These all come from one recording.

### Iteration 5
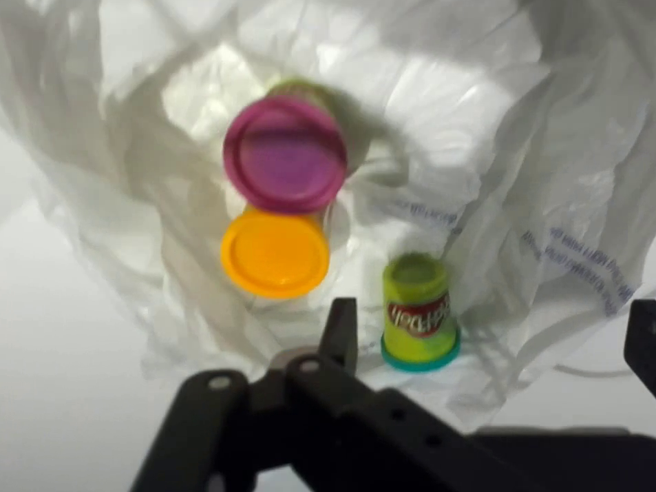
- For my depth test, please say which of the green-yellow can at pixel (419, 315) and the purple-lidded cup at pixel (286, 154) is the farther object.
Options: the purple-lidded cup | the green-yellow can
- the green-yellow can

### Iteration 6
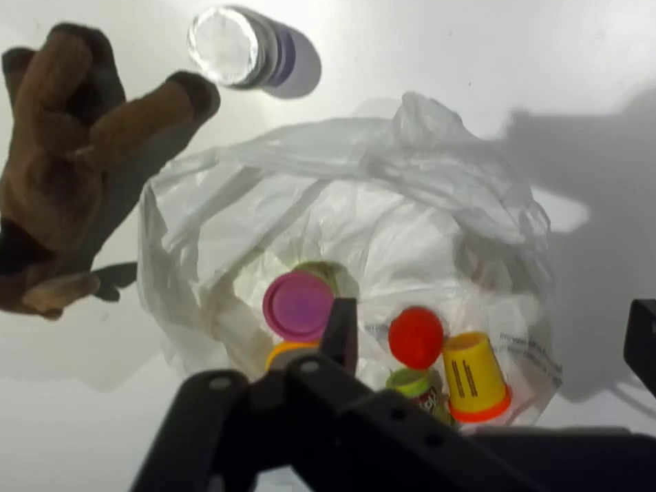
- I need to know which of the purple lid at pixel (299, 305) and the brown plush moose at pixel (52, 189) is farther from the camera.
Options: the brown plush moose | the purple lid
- the purple lid
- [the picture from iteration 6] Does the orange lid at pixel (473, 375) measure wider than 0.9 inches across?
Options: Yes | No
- Yes
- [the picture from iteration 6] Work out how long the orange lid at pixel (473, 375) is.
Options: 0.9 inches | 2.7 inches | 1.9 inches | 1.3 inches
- 2.7 inches
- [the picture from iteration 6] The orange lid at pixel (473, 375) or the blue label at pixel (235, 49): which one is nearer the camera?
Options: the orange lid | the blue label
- the blue label
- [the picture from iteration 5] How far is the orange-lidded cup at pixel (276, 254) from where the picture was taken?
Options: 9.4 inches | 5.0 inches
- 9.4 inches
